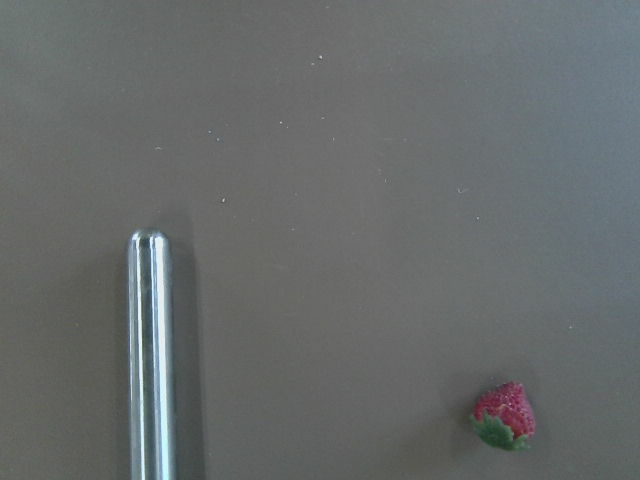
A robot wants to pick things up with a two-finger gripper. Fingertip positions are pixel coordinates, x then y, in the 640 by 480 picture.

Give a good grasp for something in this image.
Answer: [[483, 375], [516, 457]]

